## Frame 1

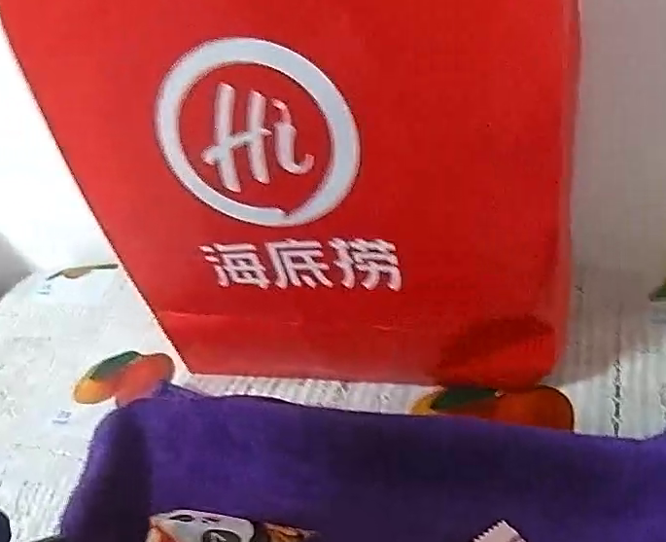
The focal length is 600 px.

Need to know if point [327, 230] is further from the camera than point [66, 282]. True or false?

False

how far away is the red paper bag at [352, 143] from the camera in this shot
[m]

0.214 m

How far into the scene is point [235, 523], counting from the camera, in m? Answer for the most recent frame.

0.222 m

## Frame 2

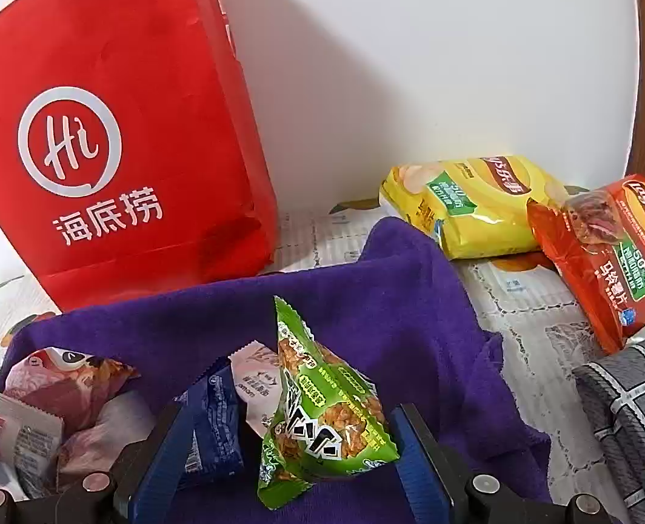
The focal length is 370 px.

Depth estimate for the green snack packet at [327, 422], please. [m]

0.109 m

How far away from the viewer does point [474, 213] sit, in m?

0.256 m

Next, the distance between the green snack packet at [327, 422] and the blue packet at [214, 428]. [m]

0.081 m

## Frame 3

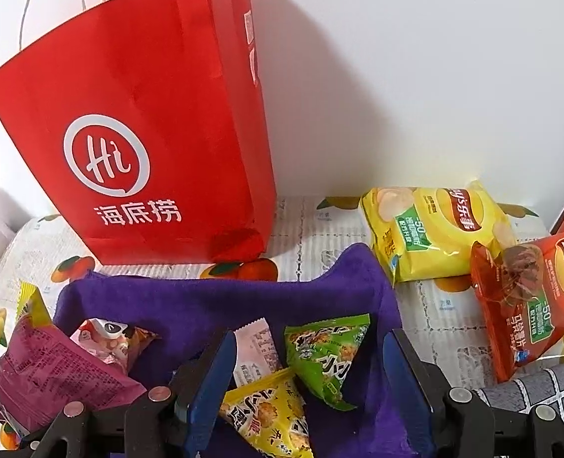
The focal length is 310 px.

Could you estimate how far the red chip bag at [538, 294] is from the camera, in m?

0.194 m

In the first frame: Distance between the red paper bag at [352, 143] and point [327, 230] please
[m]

0.045 m

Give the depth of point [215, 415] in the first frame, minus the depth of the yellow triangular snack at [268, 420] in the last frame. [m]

0.123 m

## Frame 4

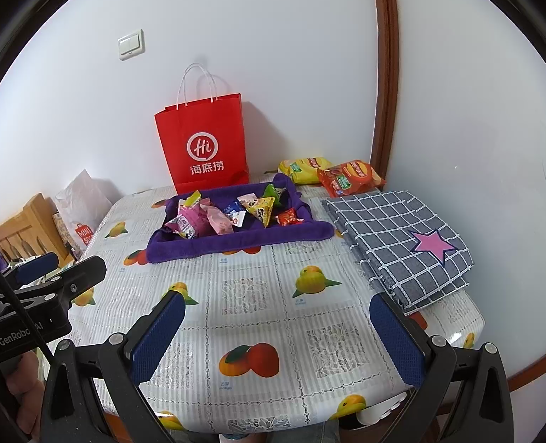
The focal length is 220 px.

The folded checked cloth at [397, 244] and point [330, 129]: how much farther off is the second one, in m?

0.303 m

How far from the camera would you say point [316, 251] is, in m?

0.422 m

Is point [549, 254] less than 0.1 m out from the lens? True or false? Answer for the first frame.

False

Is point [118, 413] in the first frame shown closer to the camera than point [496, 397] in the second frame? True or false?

False

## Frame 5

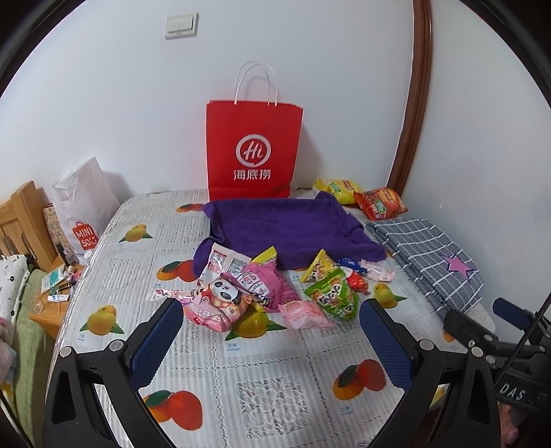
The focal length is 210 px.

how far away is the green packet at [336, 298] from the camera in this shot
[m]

0.295 m

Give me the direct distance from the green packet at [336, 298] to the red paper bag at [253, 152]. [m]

0.381 m

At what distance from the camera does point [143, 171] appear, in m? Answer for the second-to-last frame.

0.661 m

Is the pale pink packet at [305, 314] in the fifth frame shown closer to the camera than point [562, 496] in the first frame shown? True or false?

False

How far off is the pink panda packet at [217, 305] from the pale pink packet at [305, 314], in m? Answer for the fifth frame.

0.120 m

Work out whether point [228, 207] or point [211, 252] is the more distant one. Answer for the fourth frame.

Point [228, 207]

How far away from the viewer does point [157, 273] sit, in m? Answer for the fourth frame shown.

0.390 m

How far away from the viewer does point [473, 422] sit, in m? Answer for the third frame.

0.054 m

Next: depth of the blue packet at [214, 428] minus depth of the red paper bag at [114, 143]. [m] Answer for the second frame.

-0.047 m

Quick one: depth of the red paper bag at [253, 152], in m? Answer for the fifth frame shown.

0.484 m

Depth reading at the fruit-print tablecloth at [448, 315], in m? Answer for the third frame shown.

0.253 m

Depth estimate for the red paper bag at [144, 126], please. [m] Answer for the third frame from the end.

0.193 m

